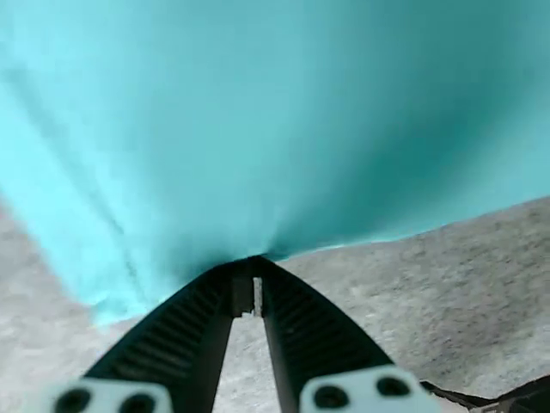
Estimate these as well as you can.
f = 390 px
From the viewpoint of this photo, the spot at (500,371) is 21.6 centimetres away.
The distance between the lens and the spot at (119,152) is 9.8 centimetres.
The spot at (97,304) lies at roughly 12.7 centimetres from the camera.
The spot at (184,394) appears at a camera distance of 7.7 centimetres.
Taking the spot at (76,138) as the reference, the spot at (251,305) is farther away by 2.9 centimetres.
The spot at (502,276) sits 15.7 centimetres from the camera.
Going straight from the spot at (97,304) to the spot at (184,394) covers 6.3 centimetres.
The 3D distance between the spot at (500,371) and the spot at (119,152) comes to 23.0 centimetres.
